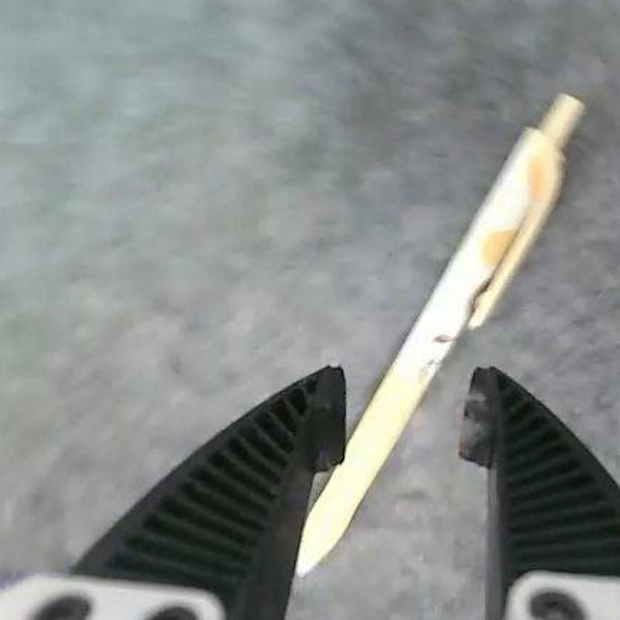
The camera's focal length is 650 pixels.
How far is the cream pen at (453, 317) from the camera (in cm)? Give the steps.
Physical size ≈ 15.2 cm
Edge pixels: (312, 568), (577, 99)
Size in the image = √((577 − 312)² + (568 − 99)²) = 539 px
Depth = focal length × physical size / size in the image = 650 × 15.2 / 539 = 18.3 cm
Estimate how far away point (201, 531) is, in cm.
8.7
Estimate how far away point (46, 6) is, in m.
0.19
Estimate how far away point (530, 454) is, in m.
0.10
